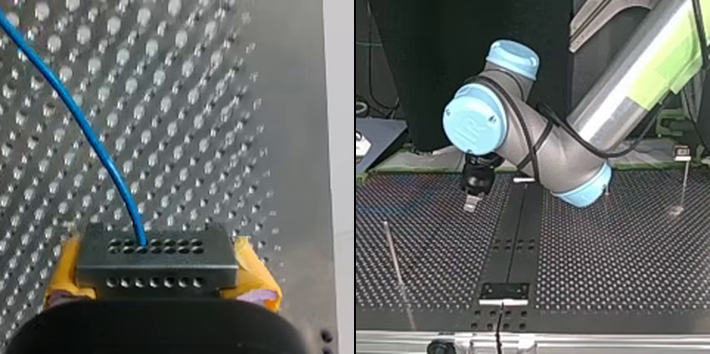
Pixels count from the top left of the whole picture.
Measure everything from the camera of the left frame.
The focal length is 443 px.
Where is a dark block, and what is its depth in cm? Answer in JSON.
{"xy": [158, 254], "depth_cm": 11.6}
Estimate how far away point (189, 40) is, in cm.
29.2
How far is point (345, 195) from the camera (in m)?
0.371
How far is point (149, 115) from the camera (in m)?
0.318
